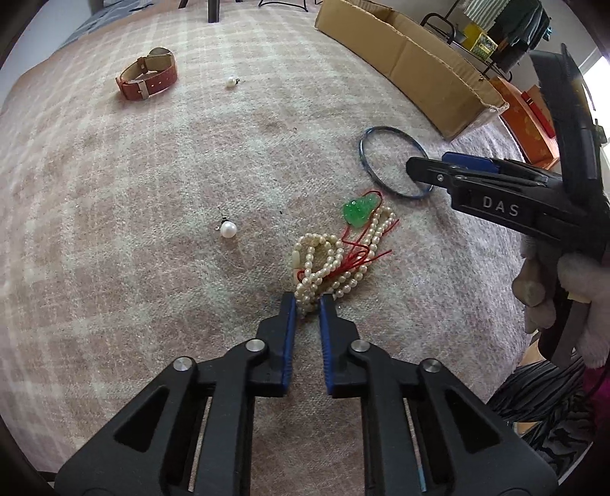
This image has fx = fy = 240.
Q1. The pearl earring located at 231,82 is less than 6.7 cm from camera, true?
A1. No

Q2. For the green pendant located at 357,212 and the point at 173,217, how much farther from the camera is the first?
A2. Around 2.8 cm, I think.

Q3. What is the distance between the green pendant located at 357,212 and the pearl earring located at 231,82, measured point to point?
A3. The distance is about 14.3 cm.

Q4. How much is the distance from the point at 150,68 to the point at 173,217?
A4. It comes to 17.1 cm.

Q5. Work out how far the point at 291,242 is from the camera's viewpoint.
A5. Roughly 12.7 cm.

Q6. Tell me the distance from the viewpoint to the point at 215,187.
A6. Around 12.5 cm.

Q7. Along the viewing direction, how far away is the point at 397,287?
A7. 13.4 cm from the camera.

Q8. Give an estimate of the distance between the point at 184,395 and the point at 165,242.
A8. It comes to 8.6 cm.

